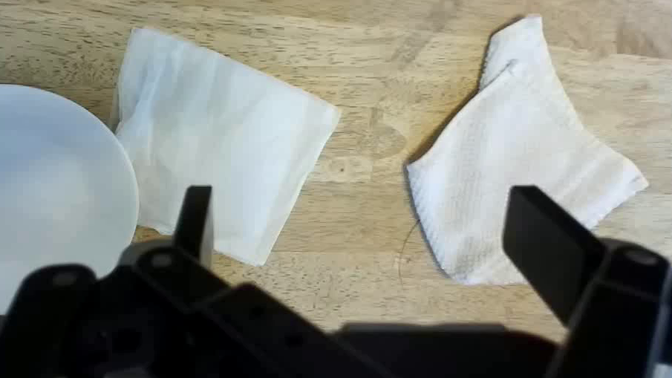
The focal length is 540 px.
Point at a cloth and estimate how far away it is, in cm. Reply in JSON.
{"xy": [517, 142], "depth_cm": 47.1}
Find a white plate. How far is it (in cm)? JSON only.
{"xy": [2, 194], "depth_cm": 38.7}
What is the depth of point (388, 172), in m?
0.454
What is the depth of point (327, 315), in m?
0.476
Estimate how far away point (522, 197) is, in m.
0.149
